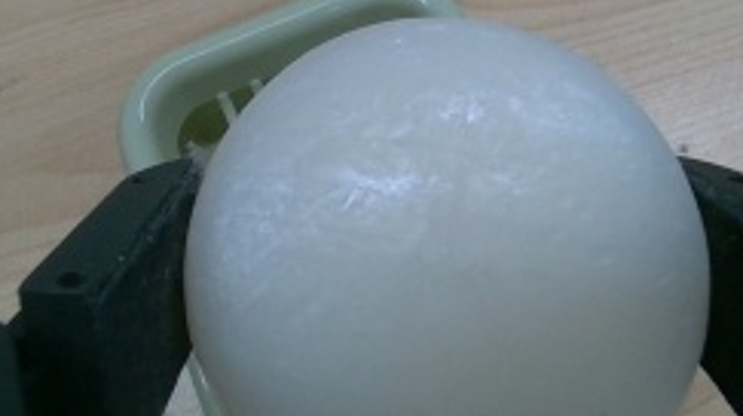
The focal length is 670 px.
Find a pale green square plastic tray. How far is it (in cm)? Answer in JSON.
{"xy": [191, 93], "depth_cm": 15.7}
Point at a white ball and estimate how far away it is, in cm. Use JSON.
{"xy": [447, 279], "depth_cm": 7.0}
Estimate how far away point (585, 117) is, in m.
0.078
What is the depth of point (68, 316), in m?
0.065
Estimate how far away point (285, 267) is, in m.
0.073
